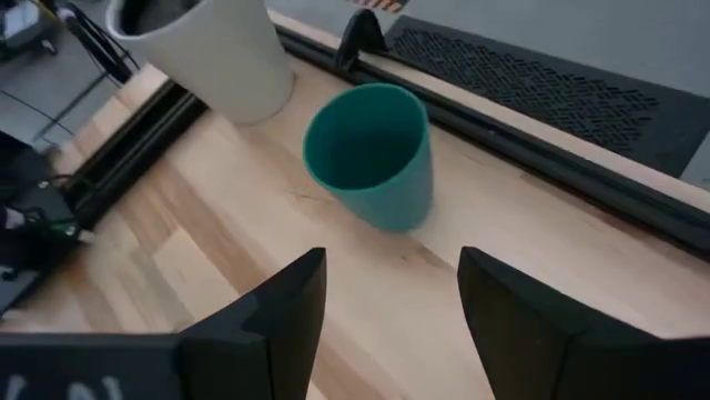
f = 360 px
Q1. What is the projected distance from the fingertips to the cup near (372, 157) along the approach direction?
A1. 180 mm

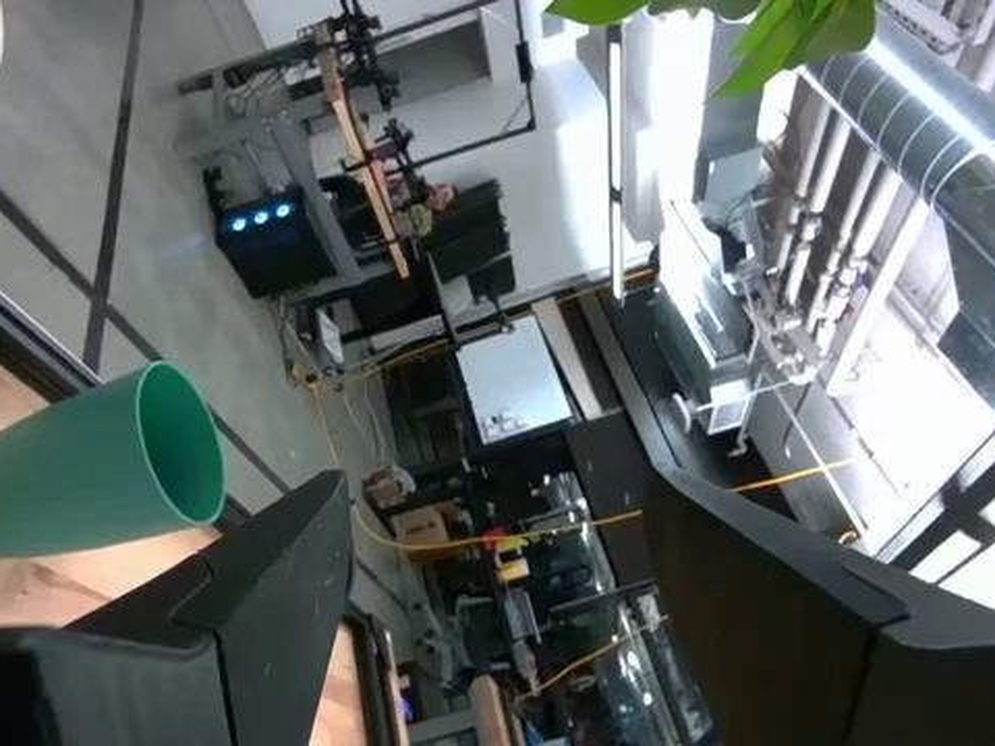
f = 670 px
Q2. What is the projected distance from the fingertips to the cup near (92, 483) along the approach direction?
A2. 151 mm

